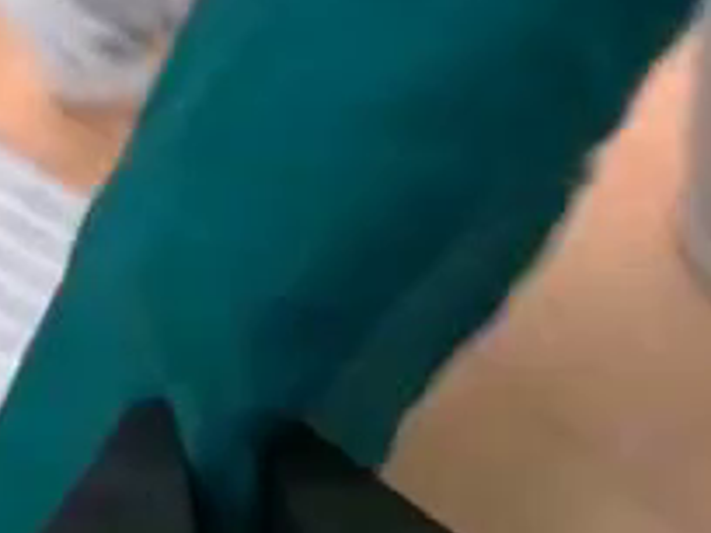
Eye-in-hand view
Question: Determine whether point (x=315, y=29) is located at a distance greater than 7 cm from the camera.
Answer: Yes

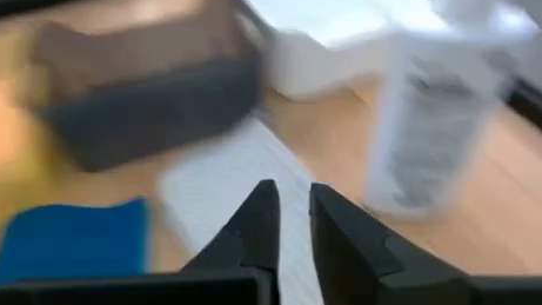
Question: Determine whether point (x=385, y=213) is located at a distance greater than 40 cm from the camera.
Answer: No

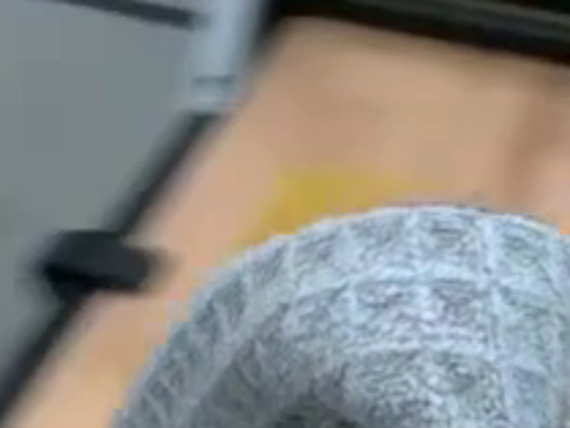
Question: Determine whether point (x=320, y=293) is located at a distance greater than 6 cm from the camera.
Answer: Yes

